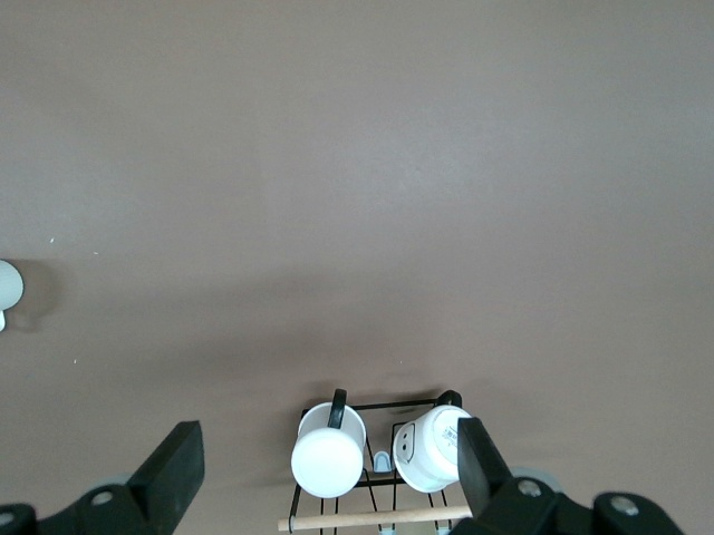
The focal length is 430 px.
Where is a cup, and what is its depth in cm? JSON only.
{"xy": [328, 451], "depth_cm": 51.0}
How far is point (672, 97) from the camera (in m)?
0.60
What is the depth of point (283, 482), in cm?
68.2
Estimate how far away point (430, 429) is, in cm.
52.1
